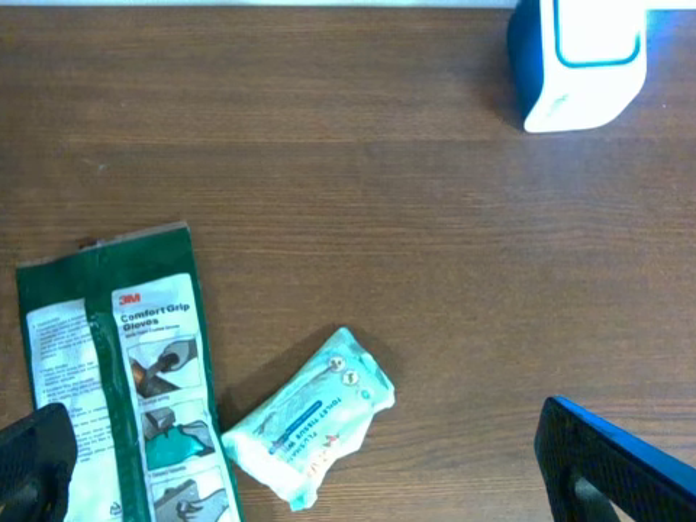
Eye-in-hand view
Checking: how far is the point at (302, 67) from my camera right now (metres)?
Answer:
0.434
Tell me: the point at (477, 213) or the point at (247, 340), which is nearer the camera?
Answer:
point at (247, 340)
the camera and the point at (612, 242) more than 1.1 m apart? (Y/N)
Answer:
N.
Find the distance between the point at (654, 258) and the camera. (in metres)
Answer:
0.431
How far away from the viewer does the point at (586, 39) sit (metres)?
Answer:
0.394
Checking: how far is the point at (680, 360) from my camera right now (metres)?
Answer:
0.410
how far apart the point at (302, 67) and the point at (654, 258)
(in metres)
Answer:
0.357
